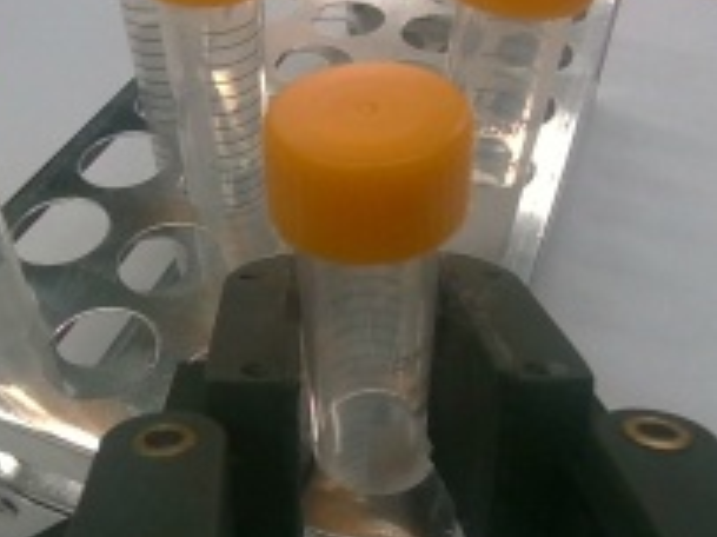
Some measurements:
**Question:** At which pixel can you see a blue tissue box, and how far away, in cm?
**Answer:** The camera can't see the blue tissue box from here.

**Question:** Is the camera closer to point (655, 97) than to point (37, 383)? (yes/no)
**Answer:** no

